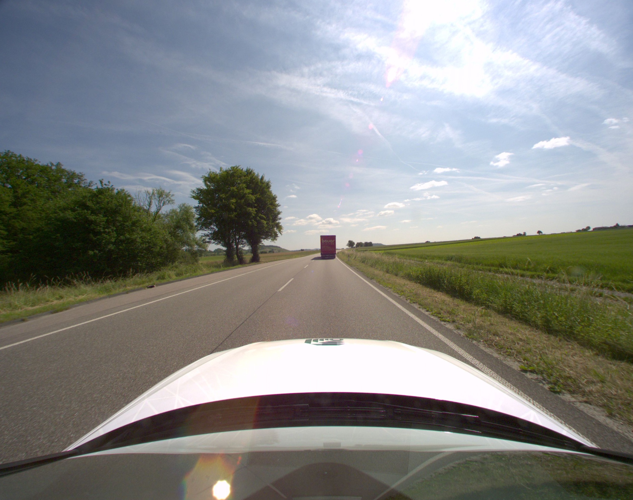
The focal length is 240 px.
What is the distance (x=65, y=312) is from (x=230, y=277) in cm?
776

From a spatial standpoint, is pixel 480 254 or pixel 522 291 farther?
pixel 480 254

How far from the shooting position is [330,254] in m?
42.2

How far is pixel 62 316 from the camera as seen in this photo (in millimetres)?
6536

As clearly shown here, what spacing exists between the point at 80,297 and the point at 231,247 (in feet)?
67.3

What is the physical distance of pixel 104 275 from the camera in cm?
2664

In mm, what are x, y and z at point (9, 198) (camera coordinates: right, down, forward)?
(-39798, -6375, 30277)

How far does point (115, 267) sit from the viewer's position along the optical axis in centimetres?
2658

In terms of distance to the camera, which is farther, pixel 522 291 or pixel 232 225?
pixel 232 225

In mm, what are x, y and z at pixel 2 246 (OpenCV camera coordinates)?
(-36651, -188, 27266)

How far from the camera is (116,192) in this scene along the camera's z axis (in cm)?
2901

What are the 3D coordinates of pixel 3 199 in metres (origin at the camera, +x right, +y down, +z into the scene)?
(-37.27, -5.66, 27.77)

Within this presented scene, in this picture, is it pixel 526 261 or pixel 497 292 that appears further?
pixel 526 261

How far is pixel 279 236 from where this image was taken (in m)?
41.1

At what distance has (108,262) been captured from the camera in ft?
81.1

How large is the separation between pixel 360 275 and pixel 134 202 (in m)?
31.6

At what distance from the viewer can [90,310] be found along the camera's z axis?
274 inches

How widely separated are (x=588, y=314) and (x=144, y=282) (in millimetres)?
18369

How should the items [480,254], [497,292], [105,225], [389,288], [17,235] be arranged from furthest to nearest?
[17,235] > [105,225] > [480,254] > [389,288] > [497,292]

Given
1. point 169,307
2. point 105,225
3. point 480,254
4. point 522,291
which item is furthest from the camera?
point 105,225

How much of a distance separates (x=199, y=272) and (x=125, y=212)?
13856 millimetres

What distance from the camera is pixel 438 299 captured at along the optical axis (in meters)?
7.05

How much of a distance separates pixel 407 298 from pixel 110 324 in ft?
25.2
